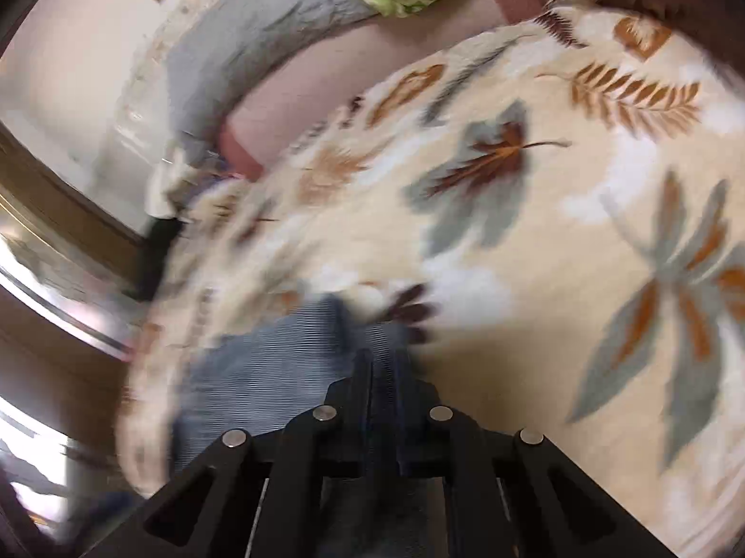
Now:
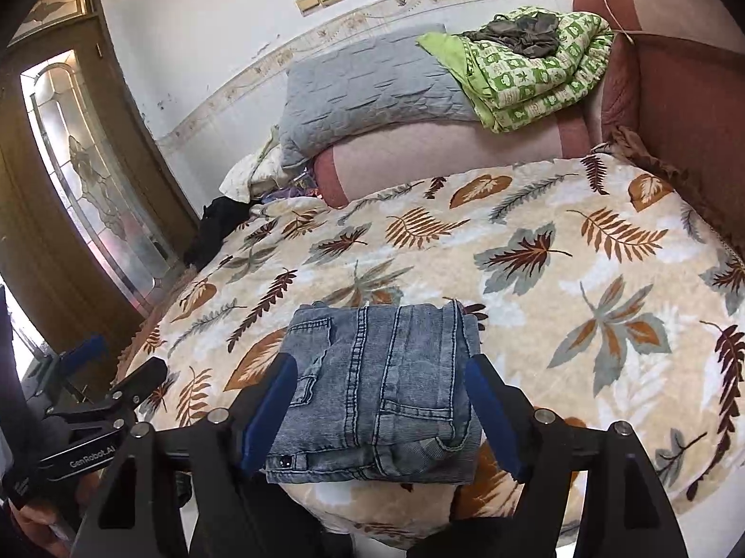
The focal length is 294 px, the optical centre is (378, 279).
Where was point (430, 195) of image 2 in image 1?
[346, 124]
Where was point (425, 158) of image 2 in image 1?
[332, 83]
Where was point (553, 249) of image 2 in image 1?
[532, 141]
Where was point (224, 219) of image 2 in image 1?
[154, 241]
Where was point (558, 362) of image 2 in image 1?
[592, 405]
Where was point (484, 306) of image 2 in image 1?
[425, 288]
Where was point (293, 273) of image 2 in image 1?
[209, 287]
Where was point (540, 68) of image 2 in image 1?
out of view
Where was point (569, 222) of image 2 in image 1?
[546, 92]
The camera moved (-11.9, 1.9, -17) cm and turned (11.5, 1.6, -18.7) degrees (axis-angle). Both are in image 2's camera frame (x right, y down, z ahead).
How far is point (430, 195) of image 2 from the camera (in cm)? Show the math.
Same point in image 1: (346, 124)
Lens distortion: too large to triangulate
Depth: about 66.8 cm
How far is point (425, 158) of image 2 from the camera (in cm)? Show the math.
Same point in image 1: (332, 83)
Lens distortion: too large to triangulate
Depth: about 72.2 cm
